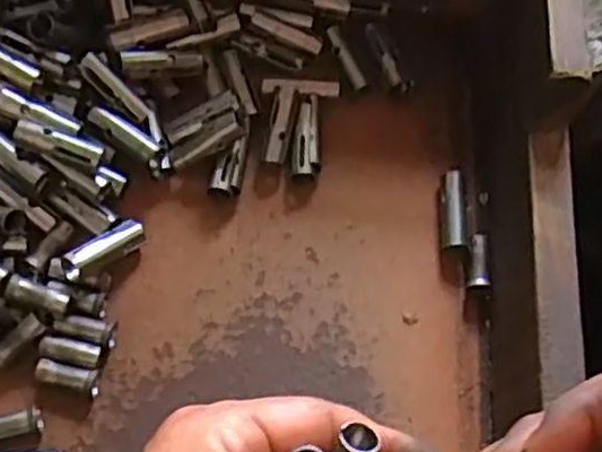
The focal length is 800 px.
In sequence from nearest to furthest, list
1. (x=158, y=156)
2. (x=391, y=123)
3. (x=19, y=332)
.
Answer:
(x=19, y=332)
(x=158, y=156)
(x=391, y=123)

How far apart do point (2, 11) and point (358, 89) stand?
0.164 meters

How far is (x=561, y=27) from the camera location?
0.316 m

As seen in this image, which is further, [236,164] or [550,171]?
[236,164]

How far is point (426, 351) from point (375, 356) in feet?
0.074

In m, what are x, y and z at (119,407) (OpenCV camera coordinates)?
(-0.074, 0.074, 0.324)

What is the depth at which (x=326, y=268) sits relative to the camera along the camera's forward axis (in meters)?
0.353

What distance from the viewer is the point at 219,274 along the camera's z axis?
349 mm

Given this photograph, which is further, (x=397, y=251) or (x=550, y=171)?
(x=397, y=251)

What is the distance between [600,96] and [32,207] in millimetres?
257

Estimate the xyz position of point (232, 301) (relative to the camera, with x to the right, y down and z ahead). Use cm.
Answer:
(-3.0, 3.3, 34.5)

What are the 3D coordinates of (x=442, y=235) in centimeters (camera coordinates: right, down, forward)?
(6.4, 0.4, 36.0)

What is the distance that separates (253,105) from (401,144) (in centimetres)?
7.4

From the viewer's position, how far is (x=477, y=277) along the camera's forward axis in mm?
351

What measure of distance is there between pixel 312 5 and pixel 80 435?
0.736 feet

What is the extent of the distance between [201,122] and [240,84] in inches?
1.24

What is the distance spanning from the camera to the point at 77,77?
0.347 metres

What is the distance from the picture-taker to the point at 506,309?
0.345 m

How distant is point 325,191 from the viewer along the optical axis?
368mm

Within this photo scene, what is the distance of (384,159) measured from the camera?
0.380 m

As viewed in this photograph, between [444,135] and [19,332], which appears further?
[444,135]

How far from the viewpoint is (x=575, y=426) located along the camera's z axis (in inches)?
8.92

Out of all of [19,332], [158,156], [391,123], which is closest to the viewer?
[19,332]
